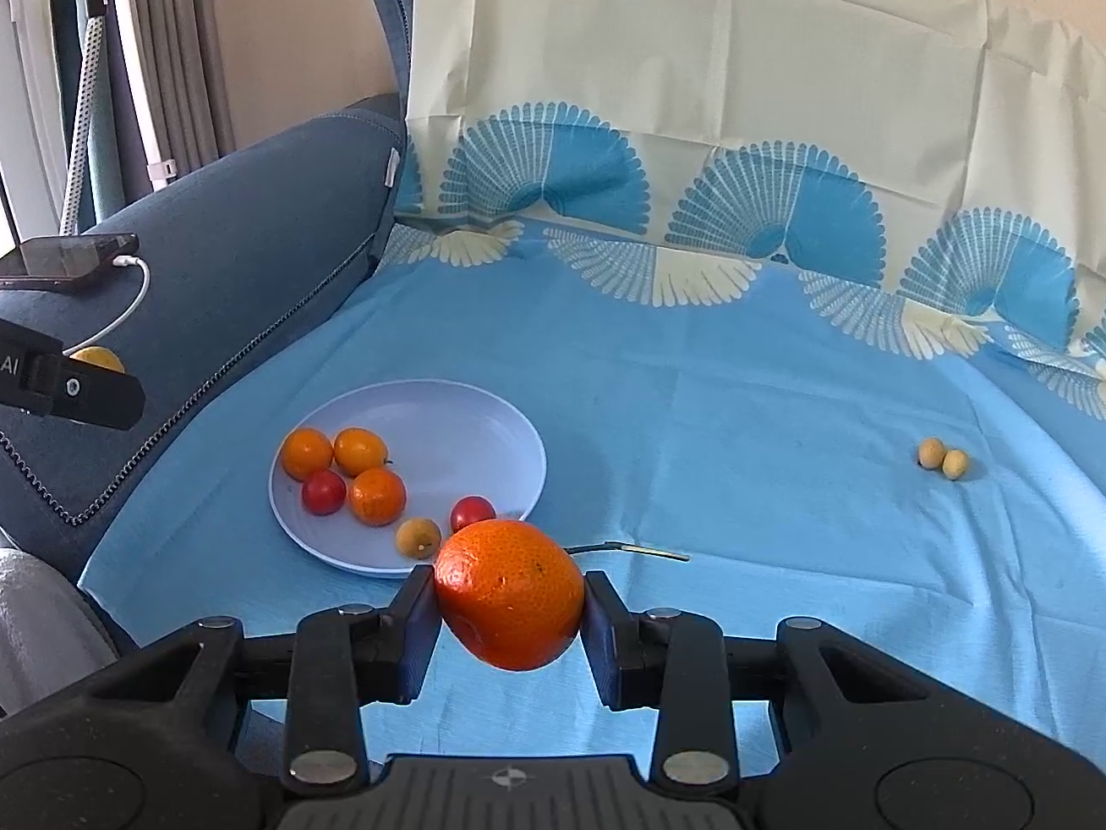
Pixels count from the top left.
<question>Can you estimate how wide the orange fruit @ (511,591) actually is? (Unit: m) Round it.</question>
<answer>0.03 metres, roughly.</answer>
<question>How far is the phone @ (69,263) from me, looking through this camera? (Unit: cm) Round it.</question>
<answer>That's 39 centimetres.</answer>
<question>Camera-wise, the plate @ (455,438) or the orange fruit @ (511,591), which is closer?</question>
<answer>The orange fruit is closer to the camera.</answer>
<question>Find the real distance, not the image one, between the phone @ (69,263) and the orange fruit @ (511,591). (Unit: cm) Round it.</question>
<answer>That's roughly 47 centimetres.</answer>
